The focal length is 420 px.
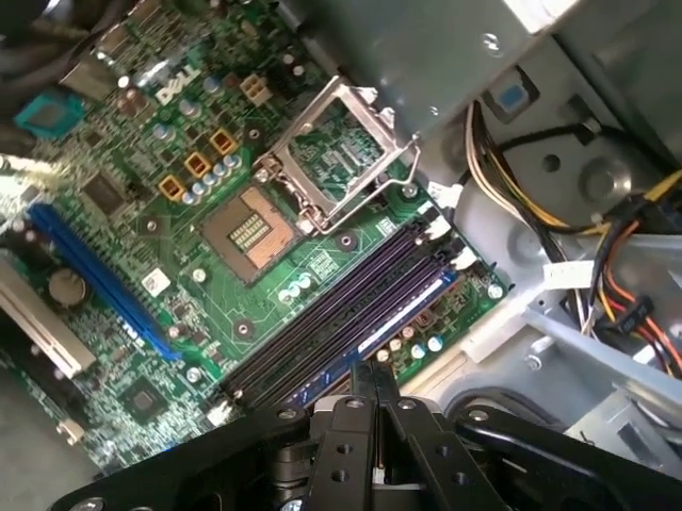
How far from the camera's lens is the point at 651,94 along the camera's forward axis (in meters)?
0.20

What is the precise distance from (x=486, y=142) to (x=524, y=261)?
7.3 cm

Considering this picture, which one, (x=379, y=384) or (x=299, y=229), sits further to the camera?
(x=299, y=229)

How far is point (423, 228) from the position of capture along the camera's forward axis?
21.3 centimetres

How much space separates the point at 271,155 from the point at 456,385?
17.0cm

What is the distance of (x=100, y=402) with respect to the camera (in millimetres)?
239

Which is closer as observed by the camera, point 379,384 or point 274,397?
point 379,384

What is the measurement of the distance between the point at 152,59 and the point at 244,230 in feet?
0.34

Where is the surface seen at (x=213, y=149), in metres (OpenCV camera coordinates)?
(-0.068, -0.059, 0.224)

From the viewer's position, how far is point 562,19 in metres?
0.08

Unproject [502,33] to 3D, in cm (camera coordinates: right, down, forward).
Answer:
(3.4, -4.9, 8.9)

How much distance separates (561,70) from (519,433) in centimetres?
20.9

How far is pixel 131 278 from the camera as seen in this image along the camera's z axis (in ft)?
0.76

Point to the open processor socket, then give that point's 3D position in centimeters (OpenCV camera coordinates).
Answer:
(253, 228), at (-4.8, -1.7, 22.8)

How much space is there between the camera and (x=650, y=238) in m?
0.17

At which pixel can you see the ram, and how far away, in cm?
(396, 329), 20.5 cm

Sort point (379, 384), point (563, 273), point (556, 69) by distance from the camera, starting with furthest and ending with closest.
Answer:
1. point (556, 69)
2. point (563, 273)
3. point (379, 384)

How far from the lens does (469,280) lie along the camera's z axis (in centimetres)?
22.9

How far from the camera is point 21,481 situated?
20.7 cm
